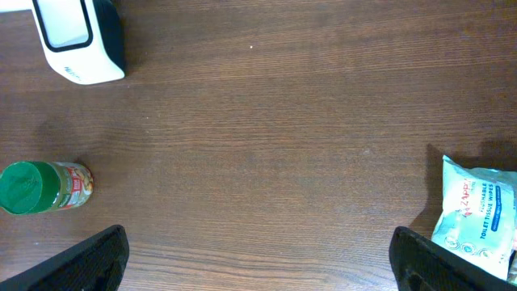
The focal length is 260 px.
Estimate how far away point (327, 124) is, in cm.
35.4
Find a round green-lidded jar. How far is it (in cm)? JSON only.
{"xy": [44, 187], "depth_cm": 31.4}
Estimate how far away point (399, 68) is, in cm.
34.8
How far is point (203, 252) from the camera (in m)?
0.358
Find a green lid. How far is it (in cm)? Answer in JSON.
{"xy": [29, 179], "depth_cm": 31.8}
